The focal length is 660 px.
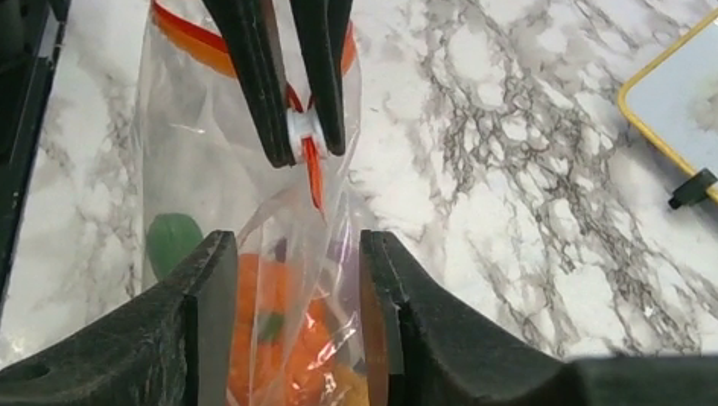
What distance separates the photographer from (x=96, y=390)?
2.44 inches

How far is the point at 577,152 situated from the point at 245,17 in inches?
17.04

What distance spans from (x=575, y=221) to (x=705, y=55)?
18.4 centimetres

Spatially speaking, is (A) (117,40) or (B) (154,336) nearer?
(B) (154,336)

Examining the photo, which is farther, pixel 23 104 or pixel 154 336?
pixel 23 104

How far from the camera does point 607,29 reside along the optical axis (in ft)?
2.219

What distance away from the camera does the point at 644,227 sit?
499 mm

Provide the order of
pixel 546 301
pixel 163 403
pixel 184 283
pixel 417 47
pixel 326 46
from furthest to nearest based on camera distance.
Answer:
pixel 417 47
pixel 546 301
pixel 326 46
pixel 184 283
pixel 163 403

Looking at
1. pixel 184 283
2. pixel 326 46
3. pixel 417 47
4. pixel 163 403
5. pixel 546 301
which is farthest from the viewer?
pixel 417 47

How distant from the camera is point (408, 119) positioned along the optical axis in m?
0.521

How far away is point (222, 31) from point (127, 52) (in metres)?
0.382

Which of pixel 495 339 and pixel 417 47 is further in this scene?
pixel 417 47

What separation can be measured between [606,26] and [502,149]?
25.4cm

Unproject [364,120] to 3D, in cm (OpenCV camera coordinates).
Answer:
(0.4, -6.4, 51.0)

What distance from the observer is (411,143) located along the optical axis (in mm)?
505

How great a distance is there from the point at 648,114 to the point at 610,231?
4.56 inches

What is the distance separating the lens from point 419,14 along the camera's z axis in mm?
621

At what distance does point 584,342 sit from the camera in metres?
0.422

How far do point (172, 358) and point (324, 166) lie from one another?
0.325ft

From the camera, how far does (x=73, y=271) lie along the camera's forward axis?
37.5 cm

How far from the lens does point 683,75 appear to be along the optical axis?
535mm

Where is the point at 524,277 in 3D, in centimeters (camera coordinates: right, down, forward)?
(10.9, 4.9, 44.5)

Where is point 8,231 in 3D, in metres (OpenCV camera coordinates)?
(-0.208, 0.017, 0.382)
